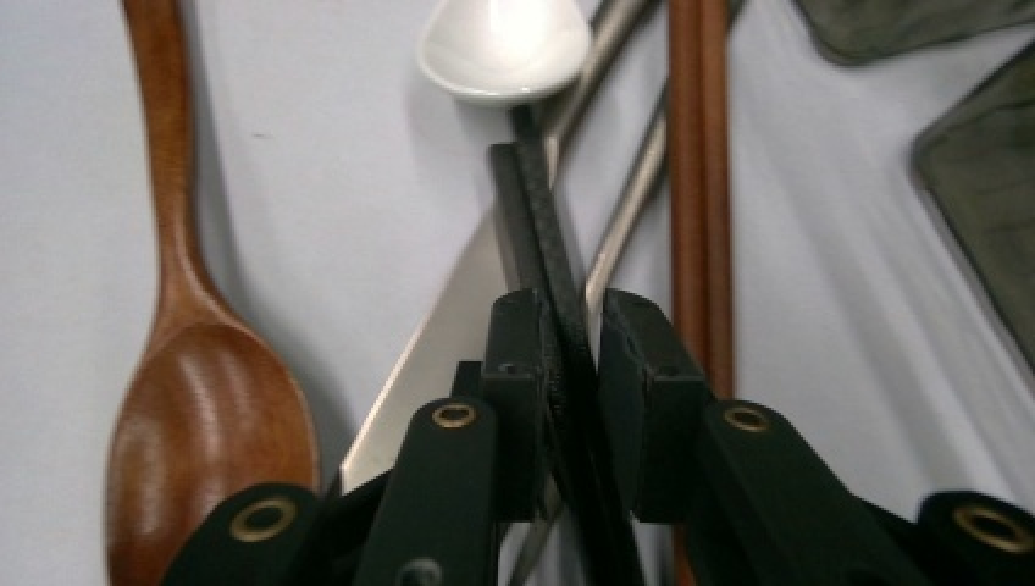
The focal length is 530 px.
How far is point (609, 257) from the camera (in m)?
0.12
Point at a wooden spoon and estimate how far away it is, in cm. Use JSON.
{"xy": [213, 430], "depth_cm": 10.0}
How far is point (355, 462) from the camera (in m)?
0.11
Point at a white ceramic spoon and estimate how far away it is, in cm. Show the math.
Location: (504, 47)
Endpoints: (418, 53), (587, 53)
Size in pixels = 587 - 418 = 169 px
Physical size: about 4.0 cm
Distance = focal length * physical size / size in pixels = 530 * 4.0 / 169 = 12.5 cm
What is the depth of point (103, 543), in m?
0.11
